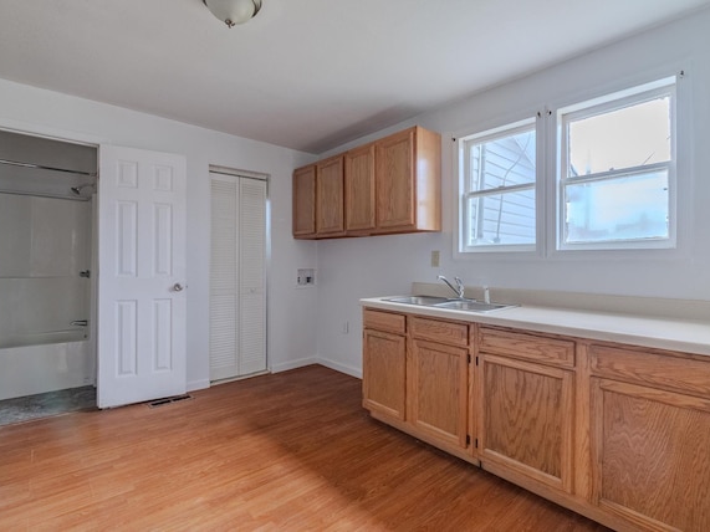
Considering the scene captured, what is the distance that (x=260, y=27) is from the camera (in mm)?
1961

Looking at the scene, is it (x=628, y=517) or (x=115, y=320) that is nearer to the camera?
(x=628, y=517)

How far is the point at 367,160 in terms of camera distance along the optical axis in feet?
10.2

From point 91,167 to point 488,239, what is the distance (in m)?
4.29

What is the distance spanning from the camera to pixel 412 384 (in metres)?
2.37

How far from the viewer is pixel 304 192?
391 centimetres

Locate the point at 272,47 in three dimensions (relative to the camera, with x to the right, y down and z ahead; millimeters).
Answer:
(-486, -1303, 2140)

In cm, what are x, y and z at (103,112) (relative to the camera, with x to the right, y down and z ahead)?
(-207, -127, 300)

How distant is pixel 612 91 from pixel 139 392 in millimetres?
4074

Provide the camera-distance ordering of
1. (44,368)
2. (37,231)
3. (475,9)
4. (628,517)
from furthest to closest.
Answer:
(37,231) > (44,368) > (475,9) > (628,517)

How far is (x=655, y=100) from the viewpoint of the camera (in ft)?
6.40

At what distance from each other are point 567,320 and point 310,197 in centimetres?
276

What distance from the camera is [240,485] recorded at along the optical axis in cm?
192

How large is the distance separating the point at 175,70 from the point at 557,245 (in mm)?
2787

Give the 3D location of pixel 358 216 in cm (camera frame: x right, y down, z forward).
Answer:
(4, -44, 321)

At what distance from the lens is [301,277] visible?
4.19 m

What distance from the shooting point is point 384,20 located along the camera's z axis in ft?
6.19

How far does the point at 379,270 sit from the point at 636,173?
7.04 ft

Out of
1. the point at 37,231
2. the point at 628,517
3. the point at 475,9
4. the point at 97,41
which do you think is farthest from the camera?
the point at 37,231

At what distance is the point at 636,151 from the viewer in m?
2.02

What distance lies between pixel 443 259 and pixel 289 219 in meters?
1.92

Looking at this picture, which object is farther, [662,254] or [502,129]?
[502,129]

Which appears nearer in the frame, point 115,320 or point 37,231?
point 115,320
